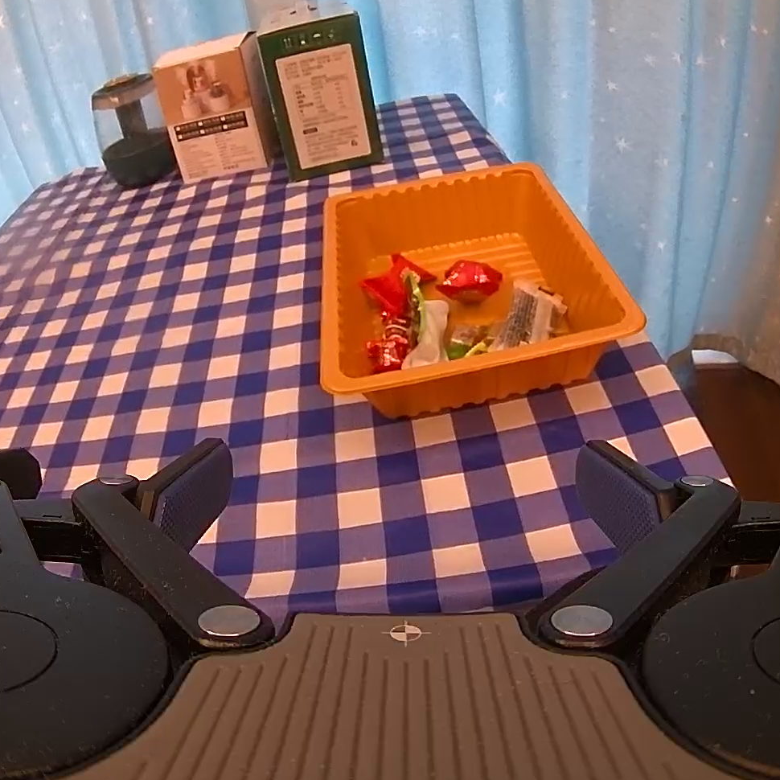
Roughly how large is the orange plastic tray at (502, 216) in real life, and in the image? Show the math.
Actual span: about 21.7 cm
Opposite edges: (321, 315), (607, 262)
Apparent span = sqrt((607 - 321)^2 + (315 - 262)^2) = 291 px
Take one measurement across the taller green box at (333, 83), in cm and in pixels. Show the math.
Actual span: about 12.7 cm
Opposite edges: (269, 98), (369, 76)
Apparent span = sqrt((369 - 269)^2 + (98 - 76)^2) = 102 px
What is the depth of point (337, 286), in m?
0.464
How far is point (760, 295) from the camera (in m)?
1.234
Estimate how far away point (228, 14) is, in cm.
103.0
